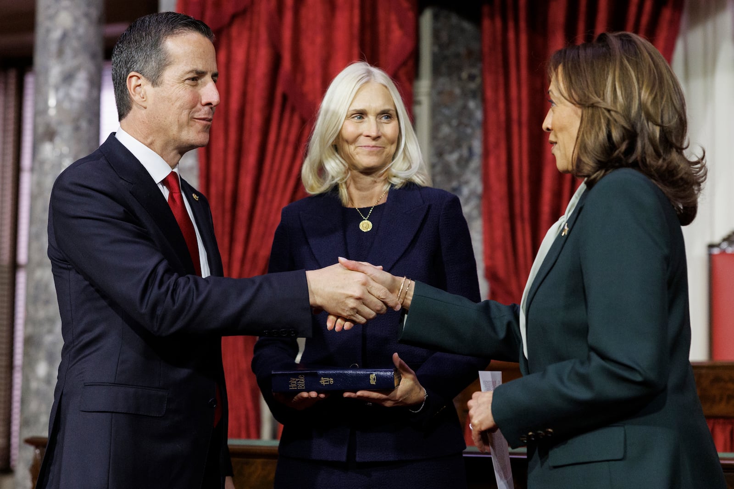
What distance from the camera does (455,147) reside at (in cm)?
500

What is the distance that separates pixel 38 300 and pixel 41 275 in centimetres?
15

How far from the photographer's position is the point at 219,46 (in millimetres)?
4961

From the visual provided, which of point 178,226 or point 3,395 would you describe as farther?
point 3,395

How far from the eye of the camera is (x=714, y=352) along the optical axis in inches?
183

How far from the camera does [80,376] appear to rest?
180 centimetres

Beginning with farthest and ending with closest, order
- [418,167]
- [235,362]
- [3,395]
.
[3,395]
[235,362]
[418,167]

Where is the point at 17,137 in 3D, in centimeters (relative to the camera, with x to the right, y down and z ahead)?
(-346, -106, 771)

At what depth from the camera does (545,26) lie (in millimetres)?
4867

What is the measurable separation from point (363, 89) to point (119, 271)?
1.20 m

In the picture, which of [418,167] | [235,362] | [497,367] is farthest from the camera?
[235,362]

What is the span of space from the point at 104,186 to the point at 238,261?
2980mm

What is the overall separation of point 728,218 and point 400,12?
7.90 feet

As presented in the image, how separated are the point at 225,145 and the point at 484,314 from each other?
3.24m

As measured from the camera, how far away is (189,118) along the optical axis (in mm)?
2174

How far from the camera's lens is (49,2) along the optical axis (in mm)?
4699

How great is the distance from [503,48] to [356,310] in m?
3.28

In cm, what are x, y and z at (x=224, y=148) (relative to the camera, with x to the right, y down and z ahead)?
(-90, -61, 491)

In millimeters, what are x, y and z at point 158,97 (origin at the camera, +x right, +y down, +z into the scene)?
(-569, -401, 2129)

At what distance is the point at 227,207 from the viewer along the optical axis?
16.0 feet

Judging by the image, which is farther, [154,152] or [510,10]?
[510,10]

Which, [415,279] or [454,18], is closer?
[415,279]

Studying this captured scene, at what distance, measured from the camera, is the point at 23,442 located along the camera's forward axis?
455 centimetres
